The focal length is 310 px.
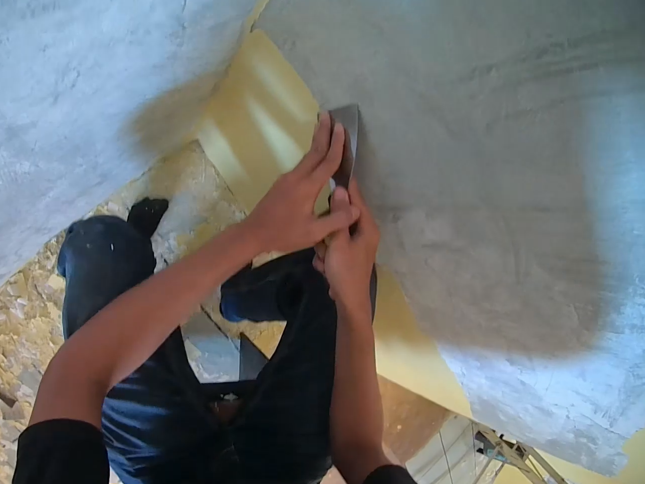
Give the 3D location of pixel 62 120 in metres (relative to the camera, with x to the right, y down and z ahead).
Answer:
(-0.266, -0.133, 0.220)

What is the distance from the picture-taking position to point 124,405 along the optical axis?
10.66 inches

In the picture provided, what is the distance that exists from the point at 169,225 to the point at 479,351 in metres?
0.783

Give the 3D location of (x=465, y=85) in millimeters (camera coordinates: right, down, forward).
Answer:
(121, -121, 206)

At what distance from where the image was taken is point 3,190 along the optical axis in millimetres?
210

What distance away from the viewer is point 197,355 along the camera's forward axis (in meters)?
0.807

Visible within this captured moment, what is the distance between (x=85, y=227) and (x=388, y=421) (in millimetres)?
1360

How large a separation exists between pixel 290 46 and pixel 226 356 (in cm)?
83.5

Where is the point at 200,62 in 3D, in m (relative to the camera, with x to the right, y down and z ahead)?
(-0.153, -0.247, 0.344)

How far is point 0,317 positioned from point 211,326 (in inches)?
25.85

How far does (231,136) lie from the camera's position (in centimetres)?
59.7

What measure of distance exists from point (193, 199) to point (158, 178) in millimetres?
122

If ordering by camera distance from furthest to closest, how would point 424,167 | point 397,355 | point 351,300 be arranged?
point 397,355
point 351,300
point 424,167

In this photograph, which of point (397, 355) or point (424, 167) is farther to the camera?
point (397, 355)

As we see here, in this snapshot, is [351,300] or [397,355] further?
[397,355]

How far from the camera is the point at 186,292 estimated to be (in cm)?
28.1

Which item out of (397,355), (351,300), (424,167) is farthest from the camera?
(397,355)

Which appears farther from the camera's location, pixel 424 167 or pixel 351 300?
pixel 351 300

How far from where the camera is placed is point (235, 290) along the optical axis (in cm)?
73.0

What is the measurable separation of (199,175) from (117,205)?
0.826 ft

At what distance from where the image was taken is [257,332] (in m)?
0.903

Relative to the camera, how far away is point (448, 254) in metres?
0.348

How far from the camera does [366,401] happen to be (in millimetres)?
351
